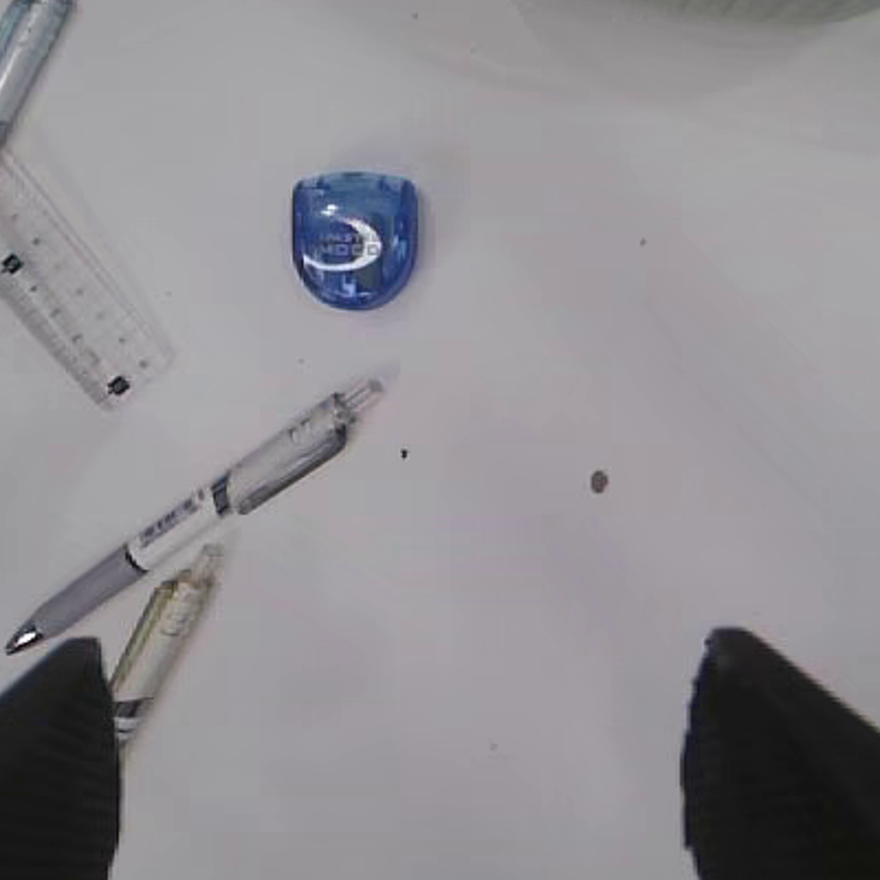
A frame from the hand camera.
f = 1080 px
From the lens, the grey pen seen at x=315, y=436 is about 33.2 centimetres away.
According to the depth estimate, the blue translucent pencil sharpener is 31.4 centimetres from the camera.
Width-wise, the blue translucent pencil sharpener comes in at 3.6 centimetres.
